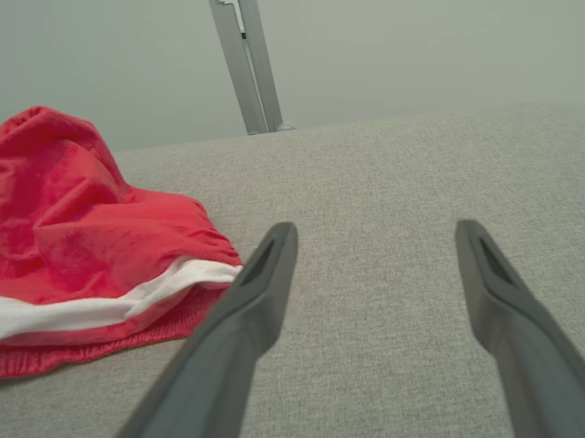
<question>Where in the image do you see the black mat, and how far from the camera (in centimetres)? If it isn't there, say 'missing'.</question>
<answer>missing</answer>
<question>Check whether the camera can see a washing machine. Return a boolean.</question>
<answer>false</answer>
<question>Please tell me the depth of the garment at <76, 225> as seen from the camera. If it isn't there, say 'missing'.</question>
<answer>about 24.7cm</answer>
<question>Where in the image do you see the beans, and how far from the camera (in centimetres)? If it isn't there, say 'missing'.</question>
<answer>missing</answer>
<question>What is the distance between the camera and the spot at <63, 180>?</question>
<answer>about 30.3cm</answer>
